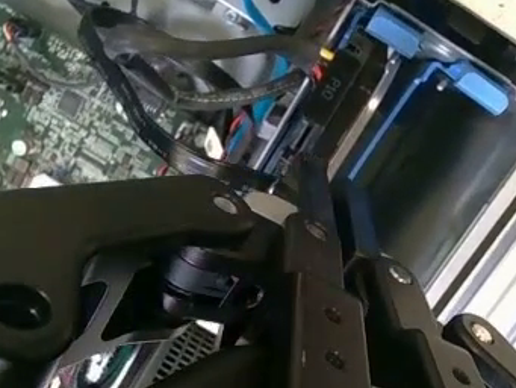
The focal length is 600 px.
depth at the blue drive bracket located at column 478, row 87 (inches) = 6.9
